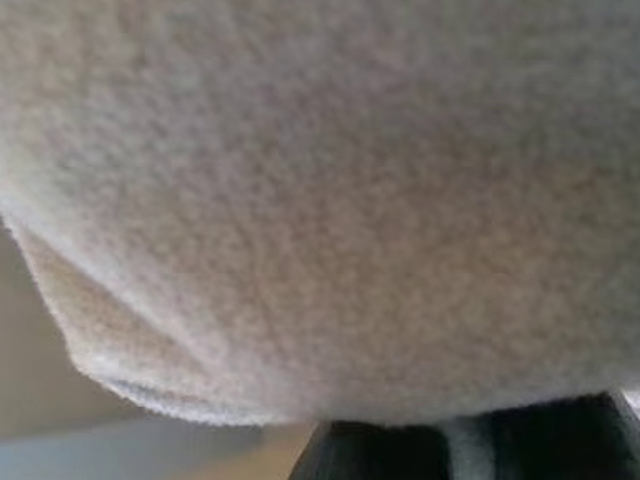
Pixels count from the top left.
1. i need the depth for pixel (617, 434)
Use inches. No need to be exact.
2
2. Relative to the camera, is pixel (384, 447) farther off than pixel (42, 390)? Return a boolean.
False
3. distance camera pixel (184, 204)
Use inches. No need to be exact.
2
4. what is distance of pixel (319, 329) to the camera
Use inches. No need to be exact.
2
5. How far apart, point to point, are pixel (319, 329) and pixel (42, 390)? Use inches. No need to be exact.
38
